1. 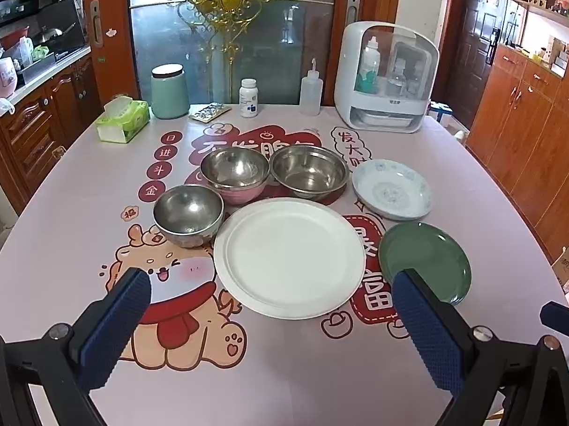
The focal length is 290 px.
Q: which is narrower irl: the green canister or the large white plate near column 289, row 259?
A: the green canister
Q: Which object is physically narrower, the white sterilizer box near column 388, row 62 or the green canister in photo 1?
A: the green canister
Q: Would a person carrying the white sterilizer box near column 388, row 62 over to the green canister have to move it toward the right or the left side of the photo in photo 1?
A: left
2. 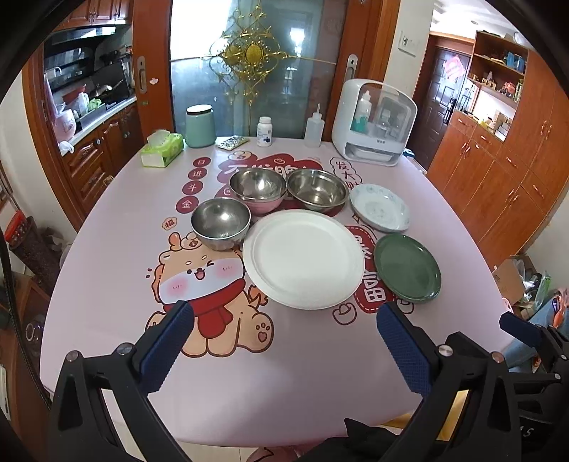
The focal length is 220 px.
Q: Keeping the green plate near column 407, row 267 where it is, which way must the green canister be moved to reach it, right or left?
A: right
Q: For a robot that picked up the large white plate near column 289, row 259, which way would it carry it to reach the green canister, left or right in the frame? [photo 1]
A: left
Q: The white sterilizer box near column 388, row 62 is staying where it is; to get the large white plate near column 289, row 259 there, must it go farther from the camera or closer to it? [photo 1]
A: farther
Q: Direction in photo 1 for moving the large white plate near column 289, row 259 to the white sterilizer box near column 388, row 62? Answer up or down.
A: up
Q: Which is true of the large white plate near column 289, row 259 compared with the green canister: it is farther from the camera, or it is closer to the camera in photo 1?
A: closer
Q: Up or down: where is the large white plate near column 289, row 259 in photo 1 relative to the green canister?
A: down
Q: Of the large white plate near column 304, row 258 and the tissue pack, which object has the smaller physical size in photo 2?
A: the tissue pack
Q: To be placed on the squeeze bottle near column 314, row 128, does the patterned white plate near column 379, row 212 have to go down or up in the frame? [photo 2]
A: up
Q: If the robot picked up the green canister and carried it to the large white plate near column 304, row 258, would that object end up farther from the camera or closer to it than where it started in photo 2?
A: closer
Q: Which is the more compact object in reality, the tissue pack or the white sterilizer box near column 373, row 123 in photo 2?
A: the tissue pack
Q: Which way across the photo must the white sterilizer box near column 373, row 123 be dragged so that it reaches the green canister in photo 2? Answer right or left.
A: left
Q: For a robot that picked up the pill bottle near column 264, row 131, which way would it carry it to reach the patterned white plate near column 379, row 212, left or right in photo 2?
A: right
